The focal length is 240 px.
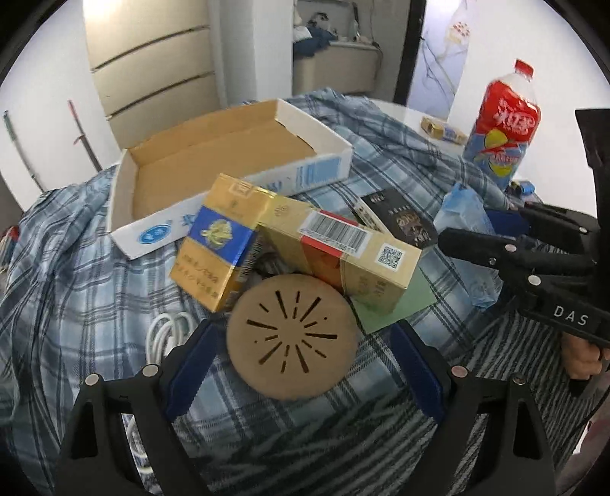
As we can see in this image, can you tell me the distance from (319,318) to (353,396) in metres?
0.056

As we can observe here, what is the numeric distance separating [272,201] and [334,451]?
14.6 cm

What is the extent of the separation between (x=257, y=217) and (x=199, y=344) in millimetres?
83

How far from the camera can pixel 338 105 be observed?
29.5 cm

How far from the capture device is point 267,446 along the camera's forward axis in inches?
3.77

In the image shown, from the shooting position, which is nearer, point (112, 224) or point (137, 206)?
point (112, 224)

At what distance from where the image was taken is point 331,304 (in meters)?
0.144

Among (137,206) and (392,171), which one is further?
(392,171)

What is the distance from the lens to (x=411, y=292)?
166 mm

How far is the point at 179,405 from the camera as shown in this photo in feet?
0.200

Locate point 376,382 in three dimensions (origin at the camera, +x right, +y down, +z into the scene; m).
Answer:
(0.046, 0.080, 0.131)

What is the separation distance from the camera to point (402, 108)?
17.16 inches

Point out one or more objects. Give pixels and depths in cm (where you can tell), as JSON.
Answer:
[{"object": "round brown perforated disc", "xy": [292, 336], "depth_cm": 13.3}, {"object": "coiled white cable", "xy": [168, 336]}, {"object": "black card", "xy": [404, 217], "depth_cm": 17.4}]

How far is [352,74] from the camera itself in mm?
1277

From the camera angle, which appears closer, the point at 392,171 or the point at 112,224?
the point at 112,224

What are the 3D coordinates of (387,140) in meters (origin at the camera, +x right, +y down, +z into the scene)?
(0.110, -0.157, 0.273)

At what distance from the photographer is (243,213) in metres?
0.146

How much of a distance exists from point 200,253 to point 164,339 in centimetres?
6.8
